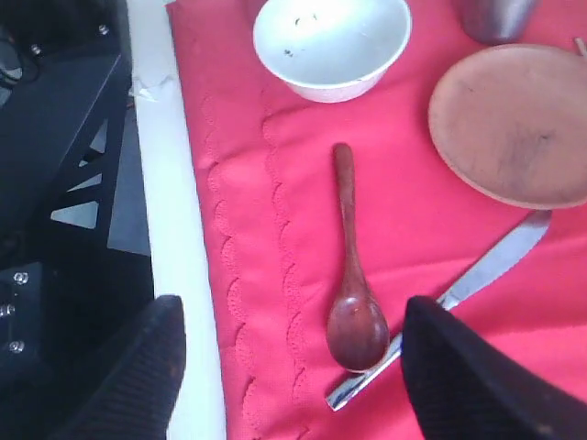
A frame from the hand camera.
Prompt: Which direction along the image's vertical axis must the gripper shift to point at the brown plate at [508, 110]?
Response: Up.

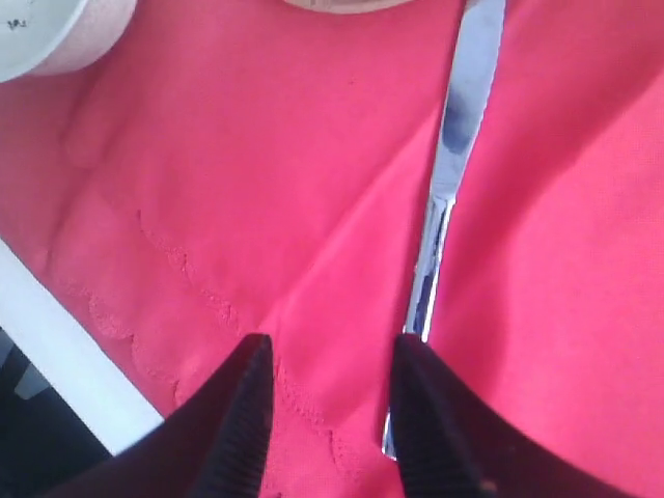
Prompt: Which direction along the image's vertical axis must the gripper shift to point at the metal knife at [480, 31]?
Response: Up.

